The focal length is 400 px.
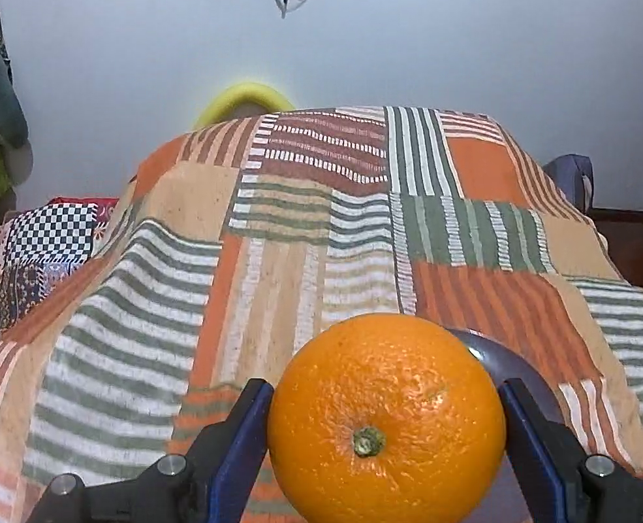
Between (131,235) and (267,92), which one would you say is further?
(267,92)

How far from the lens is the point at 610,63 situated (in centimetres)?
119.7

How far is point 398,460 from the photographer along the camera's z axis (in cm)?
7.9

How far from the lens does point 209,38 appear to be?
1.097 meters

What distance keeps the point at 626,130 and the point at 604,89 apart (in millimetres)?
283

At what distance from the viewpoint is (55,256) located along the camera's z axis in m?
0.669

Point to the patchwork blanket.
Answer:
(282,278)

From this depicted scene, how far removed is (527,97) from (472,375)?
156.8 cm

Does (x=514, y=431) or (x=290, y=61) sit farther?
(x=290, y=61)

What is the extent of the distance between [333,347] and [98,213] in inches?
30.53

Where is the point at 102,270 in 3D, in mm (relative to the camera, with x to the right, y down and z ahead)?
(-228, 6, 371)

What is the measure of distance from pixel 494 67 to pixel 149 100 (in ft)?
3.936

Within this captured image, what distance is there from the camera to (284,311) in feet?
1.228

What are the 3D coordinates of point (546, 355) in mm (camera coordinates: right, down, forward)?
(208, 87, 324)

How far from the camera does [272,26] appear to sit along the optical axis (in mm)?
1100

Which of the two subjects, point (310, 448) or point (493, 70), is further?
point (493, 70)

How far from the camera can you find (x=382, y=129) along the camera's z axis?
2.061 feet

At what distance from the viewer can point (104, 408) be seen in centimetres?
27.0

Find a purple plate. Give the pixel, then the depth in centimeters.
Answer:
(508,366), 30.6 centimeters
